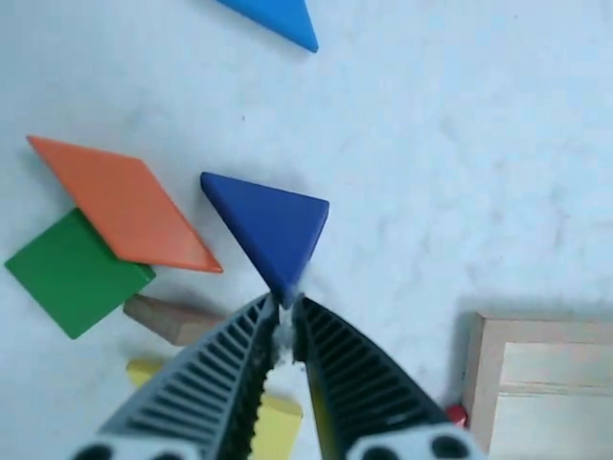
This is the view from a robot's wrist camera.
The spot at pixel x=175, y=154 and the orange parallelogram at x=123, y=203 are 1.0 in apart.
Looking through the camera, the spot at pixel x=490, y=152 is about 6.3 in away.
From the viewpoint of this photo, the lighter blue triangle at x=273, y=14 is 5.5 in away.
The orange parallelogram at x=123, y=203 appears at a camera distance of 5.5 in.
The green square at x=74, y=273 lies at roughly 5.8 in from the camera.
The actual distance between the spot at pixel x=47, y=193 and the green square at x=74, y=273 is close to 1.2 in.
